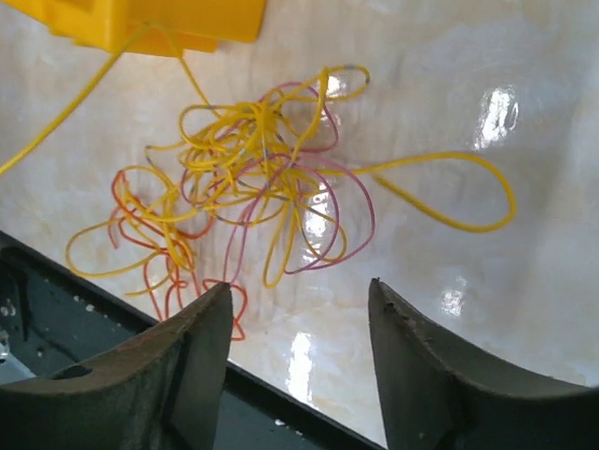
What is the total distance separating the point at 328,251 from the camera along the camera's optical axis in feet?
0.64

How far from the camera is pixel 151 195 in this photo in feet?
0.85

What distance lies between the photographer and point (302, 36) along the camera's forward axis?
18.0 cm

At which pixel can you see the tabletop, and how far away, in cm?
(528, 111), 13.9 cm

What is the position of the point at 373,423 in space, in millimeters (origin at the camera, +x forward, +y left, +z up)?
(203, -37, -97)

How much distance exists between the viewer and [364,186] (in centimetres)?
17.9

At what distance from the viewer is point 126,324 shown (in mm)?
310

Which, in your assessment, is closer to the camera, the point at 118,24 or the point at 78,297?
the point at 118,24

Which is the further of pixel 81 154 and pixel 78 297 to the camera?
pixel 78 297

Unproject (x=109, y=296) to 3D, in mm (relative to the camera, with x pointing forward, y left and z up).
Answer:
(320, 143, -54)

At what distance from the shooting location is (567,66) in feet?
0.43

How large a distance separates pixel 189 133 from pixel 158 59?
44 mm

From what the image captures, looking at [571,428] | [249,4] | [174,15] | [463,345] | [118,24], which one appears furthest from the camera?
[249,4]

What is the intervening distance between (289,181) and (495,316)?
101 millimetres

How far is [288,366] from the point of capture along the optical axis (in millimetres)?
227

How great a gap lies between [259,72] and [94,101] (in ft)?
0.45

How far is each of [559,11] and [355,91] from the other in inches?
2.88

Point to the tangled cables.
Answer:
(258, 188)

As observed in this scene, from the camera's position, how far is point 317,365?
0.22 metres

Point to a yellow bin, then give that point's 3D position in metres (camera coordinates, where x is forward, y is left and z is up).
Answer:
(150, 3), at (0.138, 0.048, 0.071)
